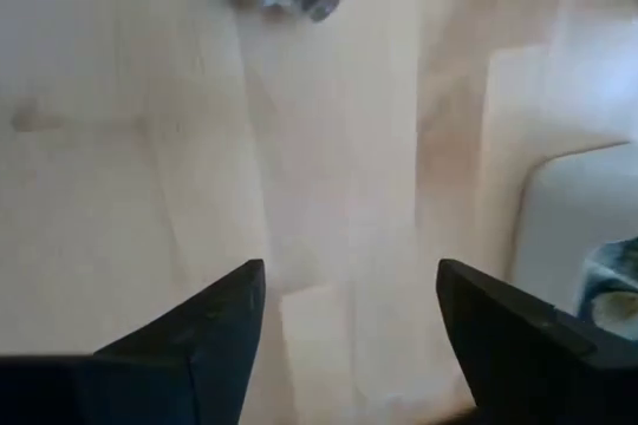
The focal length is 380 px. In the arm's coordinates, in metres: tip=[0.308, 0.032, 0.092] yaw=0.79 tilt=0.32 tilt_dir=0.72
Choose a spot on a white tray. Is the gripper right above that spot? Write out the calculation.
White tray: pixel (581, 224)
Spot straight below the gripper: (279, 179)
Offset right in the picture ≈ 0.184 m
Offset up in the picture ≈ -0.038 m
Picture right, in the arm's axes = (cos(yaw), sin(yaw)) = (cos(0.79), sin(0.79)) = (0.704, 0.710)
Picture up, in the arm's axes = (-sin(yaw), cos(yaw)) = (-0.710, 0.704)
Move = offset right × picture right + offset up × picture up = 0.184 × (0.704, 0.710) + (-0.038) × (-0.710, 0.704) = (0.157, 0.104) m
Goal = tip + move = (0.308, 0.032) + (0.157, 0.104) = (0.465, 0.136) m
Distance to move = √(0.157² + 0.104²) = 0.188 m
Lined up (within 0.02 m)? 0.188 ≥ 0.02, so no
